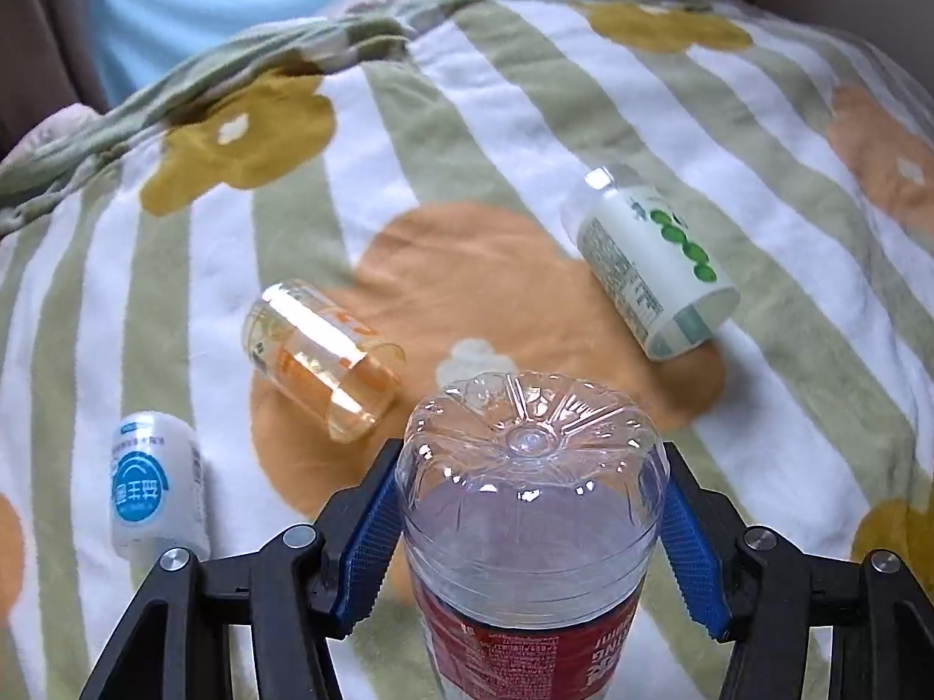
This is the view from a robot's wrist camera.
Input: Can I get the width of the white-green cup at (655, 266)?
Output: roughly 5.9 centimeters
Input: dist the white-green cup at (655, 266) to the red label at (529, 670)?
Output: roughly 19.5 centimeters
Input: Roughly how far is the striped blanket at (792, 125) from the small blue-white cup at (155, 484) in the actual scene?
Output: roughly 63.3 centimeters
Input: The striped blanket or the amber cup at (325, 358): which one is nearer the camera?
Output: the amber cup
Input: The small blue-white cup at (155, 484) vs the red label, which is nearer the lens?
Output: the red label
